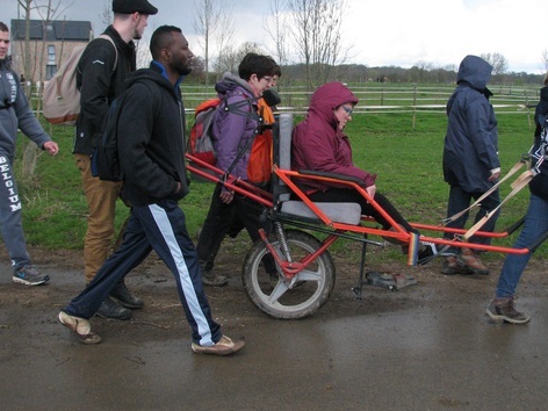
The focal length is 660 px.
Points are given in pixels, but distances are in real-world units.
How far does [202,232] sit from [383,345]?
2.02 m

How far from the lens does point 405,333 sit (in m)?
4.45

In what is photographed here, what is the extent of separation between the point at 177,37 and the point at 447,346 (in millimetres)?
2619

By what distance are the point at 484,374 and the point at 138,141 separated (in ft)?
7.98

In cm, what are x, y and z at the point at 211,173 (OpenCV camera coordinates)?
(-49, -25, 520)

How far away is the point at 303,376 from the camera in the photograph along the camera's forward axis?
12.5ft

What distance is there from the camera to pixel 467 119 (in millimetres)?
5815

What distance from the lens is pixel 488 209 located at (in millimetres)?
6064

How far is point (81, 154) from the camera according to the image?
4.83m

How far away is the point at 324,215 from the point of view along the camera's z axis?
4538 millimetres

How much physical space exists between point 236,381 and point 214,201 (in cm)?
211

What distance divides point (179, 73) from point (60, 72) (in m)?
1.16

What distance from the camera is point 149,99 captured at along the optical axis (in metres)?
3.83

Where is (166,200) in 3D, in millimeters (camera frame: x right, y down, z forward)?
(-648, -33, 4014)

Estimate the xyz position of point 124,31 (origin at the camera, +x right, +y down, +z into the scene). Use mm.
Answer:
(-1065, -1242, 4727)

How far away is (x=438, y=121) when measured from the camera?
2501 cm

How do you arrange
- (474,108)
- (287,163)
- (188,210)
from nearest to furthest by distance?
(287,163) < (474,108) < (188,210)

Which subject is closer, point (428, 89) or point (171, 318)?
point (171, 318)

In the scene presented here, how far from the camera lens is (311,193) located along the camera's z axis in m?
4.60

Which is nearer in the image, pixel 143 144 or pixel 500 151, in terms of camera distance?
pixel 143 144

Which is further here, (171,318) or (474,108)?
(474,108)

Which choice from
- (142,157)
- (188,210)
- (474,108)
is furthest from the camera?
(188,210)

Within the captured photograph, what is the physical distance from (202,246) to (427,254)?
193 centimetres
